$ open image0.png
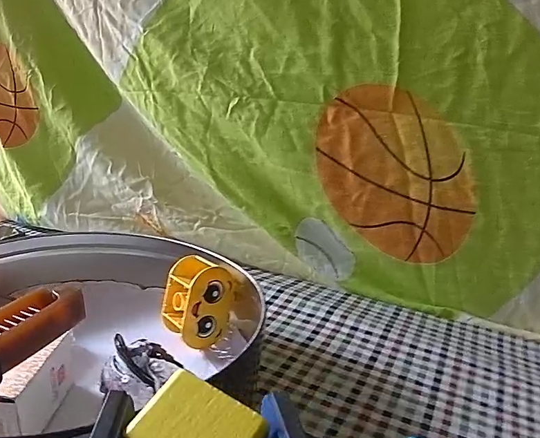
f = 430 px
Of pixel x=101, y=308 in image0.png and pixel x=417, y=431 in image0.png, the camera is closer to pixel x=417, y=431 in image0.png.
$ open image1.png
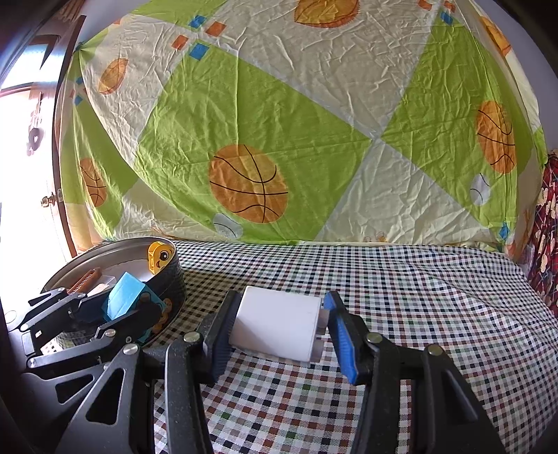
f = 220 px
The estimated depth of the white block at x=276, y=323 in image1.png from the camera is 9.0 cm.
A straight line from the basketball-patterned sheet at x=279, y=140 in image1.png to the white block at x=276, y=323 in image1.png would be 33.4 cm long.
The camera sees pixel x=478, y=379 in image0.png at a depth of 29.8 cm.
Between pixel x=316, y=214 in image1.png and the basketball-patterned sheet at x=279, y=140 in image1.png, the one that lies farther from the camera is pixel x=316, y=214 in image1.png.
